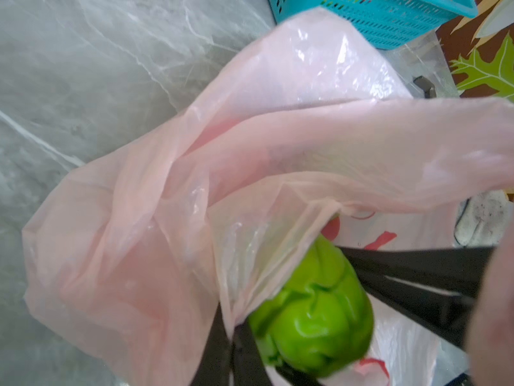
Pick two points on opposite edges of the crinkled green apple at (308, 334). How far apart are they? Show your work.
Real size ≈ 5.0 cm
Edges: (279, 368), (357, 277)
Apparent size = √((357 − 279)² + (368 − 277)²) = 120 px
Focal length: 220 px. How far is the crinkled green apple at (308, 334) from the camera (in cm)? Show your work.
Distance from the camera = focal length × real size ÷ apparent size = 220 × 5.0 ÷ 120 = 9.2 cm
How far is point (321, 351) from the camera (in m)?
0.086
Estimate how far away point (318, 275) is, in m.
0.091
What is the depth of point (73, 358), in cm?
14.4
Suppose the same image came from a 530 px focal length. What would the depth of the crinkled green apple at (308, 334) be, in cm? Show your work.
Distance from the camera = focal length × real size ÷ apparent size = 530 × 5.0 ÷ 120 = 22.1 cm
